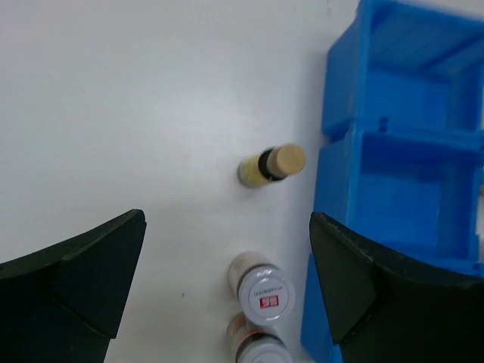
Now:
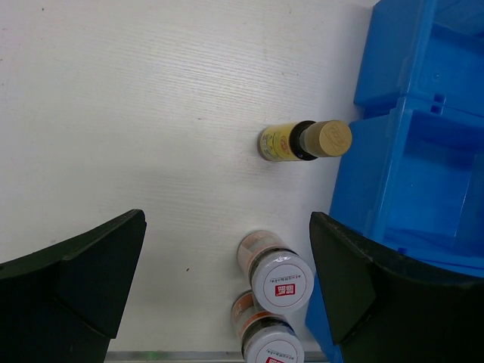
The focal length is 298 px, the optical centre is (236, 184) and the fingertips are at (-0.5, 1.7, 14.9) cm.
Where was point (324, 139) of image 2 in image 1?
[281, 160]
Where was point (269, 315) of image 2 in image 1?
[259, 331]
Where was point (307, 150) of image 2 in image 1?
[272, 171]
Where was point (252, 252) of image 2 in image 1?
[239, 271]
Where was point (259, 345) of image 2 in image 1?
[250, 358]
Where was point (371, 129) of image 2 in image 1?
[334, 152]
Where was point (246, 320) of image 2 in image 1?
[239, 338]
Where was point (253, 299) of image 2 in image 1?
[246, 319]
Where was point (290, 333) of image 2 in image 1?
[280, 346]
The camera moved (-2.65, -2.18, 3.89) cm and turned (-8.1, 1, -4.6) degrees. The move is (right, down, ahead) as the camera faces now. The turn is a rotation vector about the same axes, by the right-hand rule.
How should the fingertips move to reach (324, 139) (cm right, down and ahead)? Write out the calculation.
In image 1: (281, 160)
Lens distortion: small
Corrected for the turn = (281, 160) rotated by (8.1, -1, 4.6) degrees = (280, 121)
Shift in x = 280 − 324 = -44 px
Pixels from centre = 280 − 236 = 44 px
Depth = (focal length × move right − pixels from centre × move ahead) ÷ shift = (298 × (-2.65) − 44 × 3.89) ÷ (-44) = (-789.7 − 171.16) ÷ (-44) = -960.86 ÷ (-44) = 21.8 cm
Right of the camera = (x − centre x) × depth ÷ focal length = (324 − 236) × 21.8 ÷ 298 = 6.4 cm
Down from the camera = (y − centre y) × depth ÷ focal length = (139 − 184) × 21.8 ÷ 298 = -3.3 cm
Offset = (right, down, depth) − fingertips = (6.4, -3.3, 21.8) − (-0.5, 1.7, 14.9) = (6.9, -5.0, 6.9) cm
Between the fingers? no
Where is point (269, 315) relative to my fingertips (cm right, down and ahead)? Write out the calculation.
In image 1: (259, 331)
Lens distortion: small
Corrected for the turn = (259, 331) rotated by (8.1, -1, 4.6) degrees = (243, 283)
Shift in y = 283 − 315 = -32 px
Pixels from centre = 283 − 184 = 99 px
Depth = (focal length × move down − pixels from centre × move ahead) ÷ shift = (298 × (-2.18) − 99 × 3.89) ÷ (-32) = (-649.64 − 385.11) ÷ (-32) = -1034.75 ÷ (-32) = 32.3 cm
Right of the camera ≈ 3.7 cm
Down from the camera ≈ 14.3 cm
Offset = (right, down, depth) − fingertips = (3.7, 14.3, 32.3) − (-0.5, 1.7, 14.9) = (4.2, 12.6, 17.4) cm
Between the fingers? no
